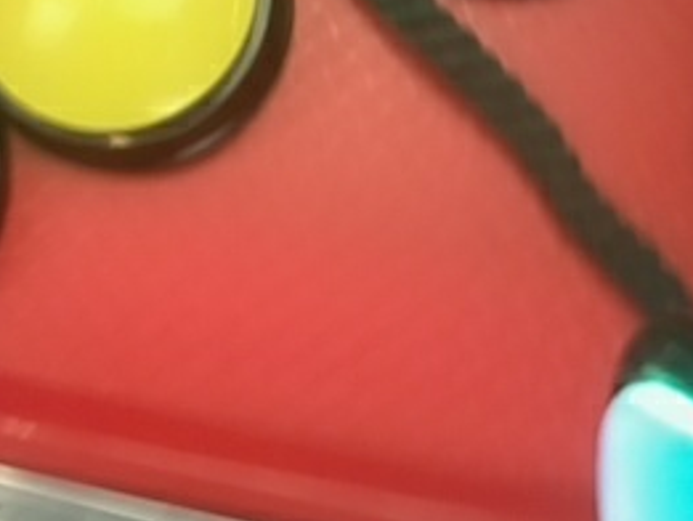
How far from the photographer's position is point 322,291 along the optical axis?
9.08 inches

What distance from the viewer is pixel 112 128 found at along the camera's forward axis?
19.6 centimetres

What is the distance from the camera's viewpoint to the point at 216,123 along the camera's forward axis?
21.4 cm

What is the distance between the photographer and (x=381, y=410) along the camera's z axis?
0.763 ft

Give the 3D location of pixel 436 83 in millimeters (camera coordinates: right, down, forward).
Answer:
(24, -46, 230)

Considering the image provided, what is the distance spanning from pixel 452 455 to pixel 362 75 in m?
0.101

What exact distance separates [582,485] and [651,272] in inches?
2.25

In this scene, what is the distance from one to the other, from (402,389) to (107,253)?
0.276 ft

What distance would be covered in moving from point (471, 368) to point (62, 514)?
4.36 inches

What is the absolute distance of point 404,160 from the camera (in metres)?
0.230

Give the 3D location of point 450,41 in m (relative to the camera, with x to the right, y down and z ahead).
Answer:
(0.027, -0.056, 0.222)

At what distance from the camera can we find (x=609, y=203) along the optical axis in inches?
9.01

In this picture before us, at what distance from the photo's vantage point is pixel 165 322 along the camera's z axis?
0.229 m

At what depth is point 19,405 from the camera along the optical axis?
22.6 centimetres

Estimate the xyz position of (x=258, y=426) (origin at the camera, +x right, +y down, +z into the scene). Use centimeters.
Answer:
(-2.2, 4.3, 23.2)

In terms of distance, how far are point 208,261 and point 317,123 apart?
46 mm

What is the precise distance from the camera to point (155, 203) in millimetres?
228

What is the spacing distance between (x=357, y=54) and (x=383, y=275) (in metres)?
0.058
